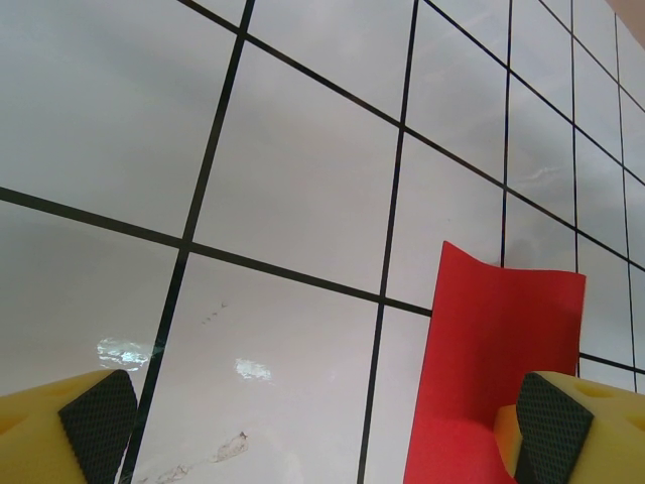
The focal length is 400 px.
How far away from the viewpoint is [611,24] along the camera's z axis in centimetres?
44.1

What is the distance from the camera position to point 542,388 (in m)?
0.084

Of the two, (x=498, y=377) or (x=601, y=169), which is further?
(x=601, y=169)

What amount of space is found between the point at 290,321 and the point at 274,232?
39 mm

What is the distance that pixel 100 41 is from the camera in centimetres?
14.4

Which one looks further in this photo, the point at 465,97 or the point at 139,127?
the point at 465,97

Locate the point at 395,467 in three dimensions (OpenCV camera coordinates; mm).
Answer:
(36, 107, 189)

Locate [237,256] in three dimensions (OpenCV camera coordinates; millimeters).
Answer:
(-34, 5, 161)

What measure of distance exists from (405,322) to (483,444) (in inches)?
3.51

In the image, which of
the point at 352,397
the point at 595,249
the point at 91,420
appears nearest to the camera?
the point at 91,420

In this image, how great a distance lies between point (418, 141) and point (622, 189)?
0.289m

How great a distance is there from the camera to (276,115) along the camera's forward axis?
0.182m

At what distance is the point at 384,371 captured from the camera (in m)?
0.194

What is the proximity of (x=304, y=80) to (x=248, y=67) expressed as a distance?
3.0cm

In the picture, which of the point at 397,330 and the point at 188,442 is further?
the point at 397,330

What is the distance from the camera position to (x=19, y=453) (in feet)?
0.202

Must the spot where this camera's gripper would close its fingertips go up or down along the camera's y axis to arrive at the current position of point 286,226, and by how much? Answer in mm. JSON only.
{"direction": "up", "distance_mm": 42}

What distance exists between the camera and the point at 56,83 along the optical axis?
135 millimetres

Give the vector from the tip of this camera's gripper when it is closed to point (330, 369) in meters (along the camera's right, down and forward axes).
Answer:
(0.003, 0.022, 0.084)

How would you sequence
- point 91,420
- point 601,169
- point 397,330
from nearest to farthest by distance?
point 91,420 → point 397,330 → point 601,169

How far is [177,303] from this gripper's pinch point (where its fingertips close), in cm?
7.6

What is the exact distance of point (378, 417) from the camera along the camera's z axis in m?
0.188

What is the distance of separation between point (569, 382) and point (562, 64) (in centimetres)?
37.7

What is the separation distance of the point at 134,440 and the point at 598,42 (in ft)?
1.731

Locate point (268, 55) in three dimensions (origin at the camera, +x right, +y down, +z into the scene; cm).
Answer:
(-2.4, -8.7, 18.4)

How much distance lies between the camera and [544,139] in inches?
12.54

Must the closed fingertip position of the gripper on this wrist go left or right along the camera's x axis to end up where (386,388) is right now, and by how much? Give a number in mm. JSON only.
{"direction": "right", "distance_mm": 31}
